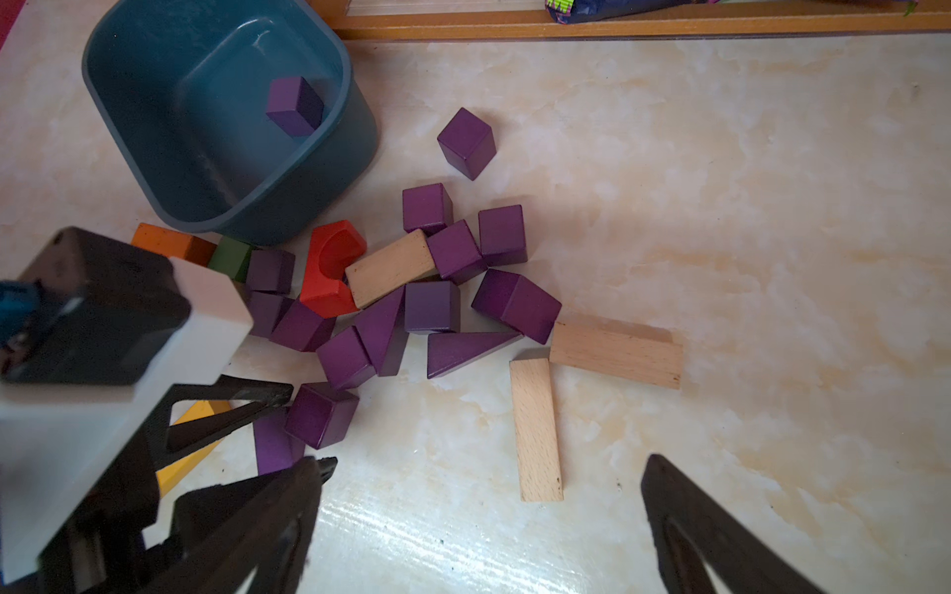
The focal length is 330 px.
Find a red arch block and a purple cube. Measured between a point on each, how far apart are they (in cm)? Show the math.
Red arch block: at (332, 268), depth ≈ 24.2 cm
Purple cube: at (321, 414), depth ≈ 21.1 cm
Difference across the image ≈ 8.8 cm
Depth difference = 24.2 - 21.1 = 3.1 cm
Straight-line distance = √(difference across the image² + depth difference²) = √(8.8² + 3.1²) = 9.3 cm
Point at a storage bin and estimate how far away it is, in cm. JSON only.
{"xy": [129, 129], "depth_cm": 25.5}
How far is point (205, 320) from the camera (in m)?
0.10
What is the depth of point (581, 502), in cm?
20.0
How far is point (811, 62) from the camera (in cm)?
23.2
